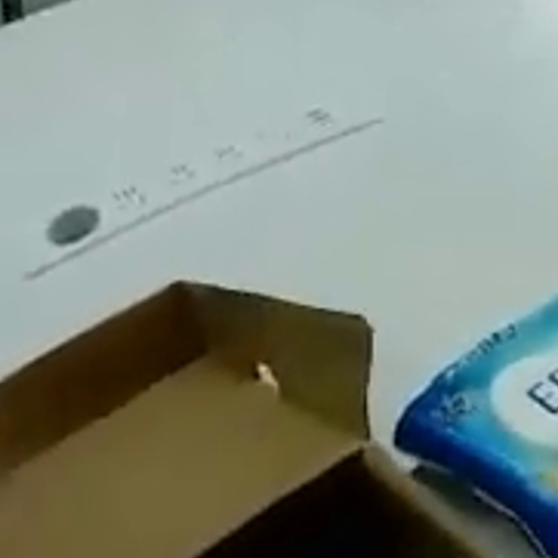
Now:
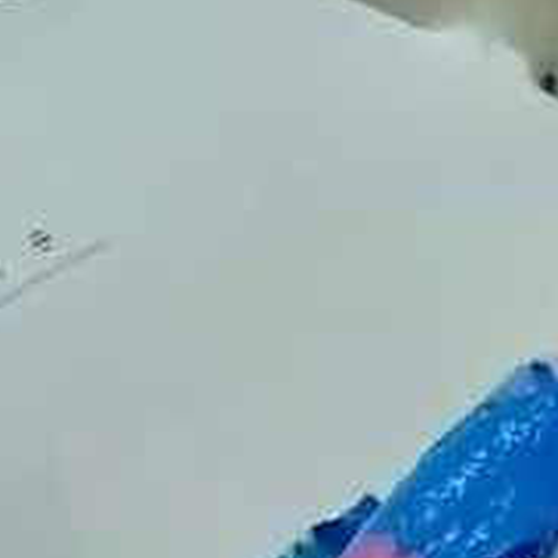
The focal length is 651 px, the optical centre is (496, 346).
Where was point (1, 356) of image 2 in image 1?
[302, 185]
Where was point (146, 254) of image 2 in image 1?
[414, 130]
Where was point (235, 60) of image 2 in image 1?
[442, 14]
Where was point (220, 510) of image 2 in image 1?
[509, 281]
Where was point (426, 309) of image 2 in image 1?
out of view
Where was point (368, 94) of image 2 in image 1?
out of view
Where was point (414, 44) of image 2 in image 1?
out of view
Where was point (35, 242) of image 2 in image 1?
[312, 119]
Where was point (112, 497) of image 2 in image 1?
[420, 271]
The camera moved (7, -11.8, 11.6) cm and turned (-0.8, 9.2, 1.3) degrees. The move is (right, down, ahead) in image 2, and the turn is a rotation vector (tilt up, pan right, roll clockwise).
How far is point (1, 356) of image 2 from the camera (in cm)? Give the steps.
In image 1: (302, 185)
Lens distortion: too large to triangulate
Depth ≈ 28.2 cm
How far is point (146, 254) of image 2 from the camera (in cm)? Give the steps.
In image 1: (414, 130)
Lens distortion: too large to triangulate
Depth ≈ 35.7 cm
